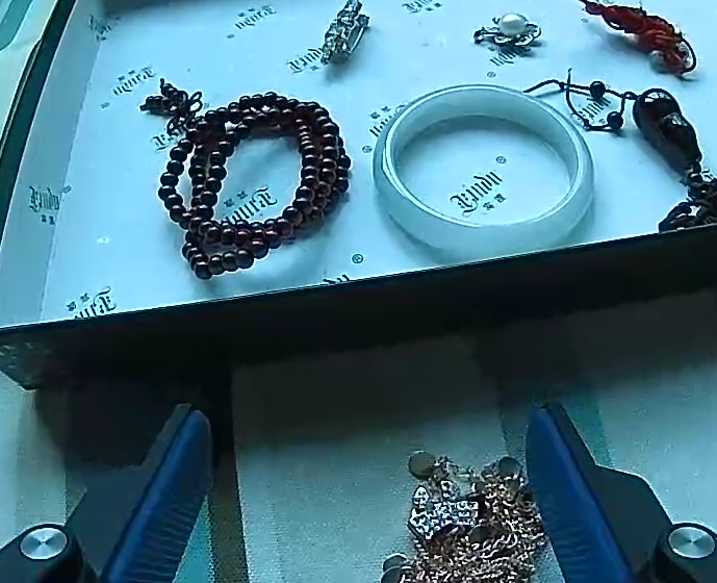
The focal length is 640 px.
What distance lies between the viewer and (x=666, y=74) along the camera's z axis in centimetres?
22.0

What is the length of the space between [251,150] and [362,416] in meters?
0.101

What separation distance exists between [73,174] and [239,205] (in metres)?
0.069

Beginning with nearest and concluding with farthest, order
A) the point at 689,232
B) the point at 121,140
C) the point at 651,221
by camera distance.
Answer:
1. the point at 689,232
2. the point at 651,221
3. the point at 121,140

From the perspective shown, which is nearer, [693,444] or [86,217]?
[693,444]

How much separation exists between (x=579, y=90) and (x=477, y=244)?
0.086 m

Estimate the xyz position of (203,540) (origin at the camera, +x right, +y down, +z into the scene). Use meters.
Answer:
(-0.038, 0.062, 0.146)

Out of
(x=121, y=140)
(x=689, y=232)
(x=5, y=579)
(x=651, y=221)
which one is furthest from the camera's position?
(x=121, y=140)

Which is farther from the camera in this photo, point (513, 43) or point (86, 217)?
point (513, 43)

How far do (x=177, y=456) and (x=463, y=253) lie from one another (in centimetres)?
10.6

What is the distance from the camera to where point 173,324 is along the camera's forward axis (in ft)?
0.470

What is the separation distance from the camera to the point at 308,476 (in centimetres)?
15.3

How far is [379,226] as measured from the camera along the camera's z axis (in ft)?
0.622

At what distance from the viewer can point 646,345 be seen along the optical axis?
16.4 centimetres

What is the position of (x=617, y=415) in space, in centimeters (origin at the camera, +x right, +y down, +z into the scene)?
(6.7, 3.3, 15.4)

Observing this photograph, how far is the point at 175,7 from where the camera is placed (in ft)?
0.869

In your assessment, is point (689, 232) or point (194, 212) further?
point (194, 212)

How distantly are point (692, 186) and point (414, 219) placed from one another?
9.3 centimetres

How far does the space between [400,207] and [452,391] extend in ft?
0.181

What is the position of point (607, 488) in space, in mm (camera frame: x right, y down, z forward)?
(37, 30, 88)

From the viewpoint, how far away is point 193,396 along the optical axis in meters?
0.166

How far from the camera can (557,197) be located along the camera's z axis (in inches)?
7.53

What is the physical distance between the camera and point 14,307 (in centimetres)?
16.7
